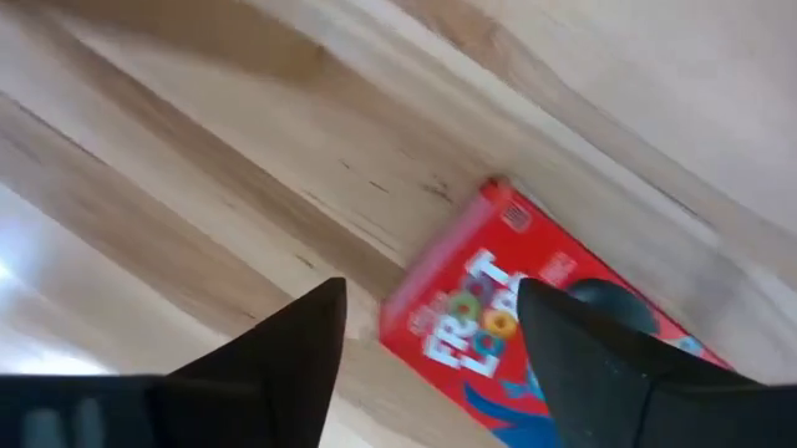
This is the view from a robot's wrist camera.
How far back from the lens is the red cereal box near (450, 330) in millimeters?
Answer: Roughly 188 millimeters.
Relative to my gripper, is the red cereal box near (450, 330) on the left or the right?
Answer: Right.
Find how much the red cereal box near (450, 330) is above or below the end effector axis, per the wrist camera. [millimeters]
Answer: Down by 54 millimeters.
